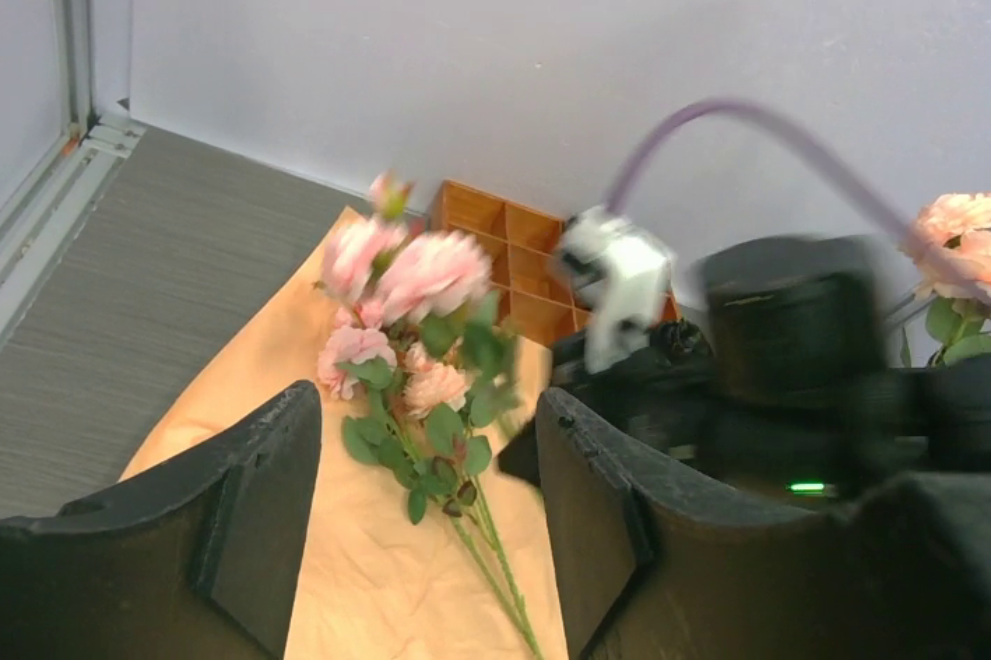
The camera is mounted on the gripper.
**How far does the TCP still need to travel forward to reach the level of the cloth at x=397, y=603?**
About 5.6cm.

**How far must you still advance to be level with the bouquet at x=442, y=344?**
Around 18.2cm forward.

**How far to the left or right of where the gripper is pointing is the cloth at x=397, y=603?**
It comes to 2.7cm to the left.

**Left/right offset of the bouquet at x=442, y=344 with respect to the end effector?**
0.7cm to the right to line up with the bouquet at x=442, y=344.

